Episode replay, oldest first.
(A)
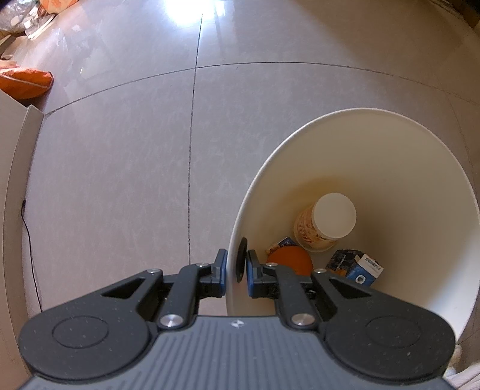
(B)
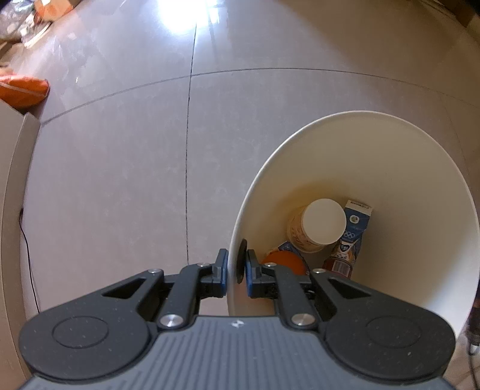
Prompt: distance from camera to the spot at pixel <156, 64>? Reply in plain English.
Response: Looks like 47.4 cm.

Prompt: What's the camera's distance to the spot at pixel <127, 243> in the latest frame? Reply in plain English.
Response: 38.6 cm from the camera.

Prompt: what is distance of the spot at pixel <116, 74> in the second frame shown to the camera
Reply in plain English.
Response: Roughly 47.6 cm.

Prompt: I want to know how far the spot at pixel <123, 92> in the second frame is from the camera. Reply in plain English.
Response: Estimated at 46.0 cm.

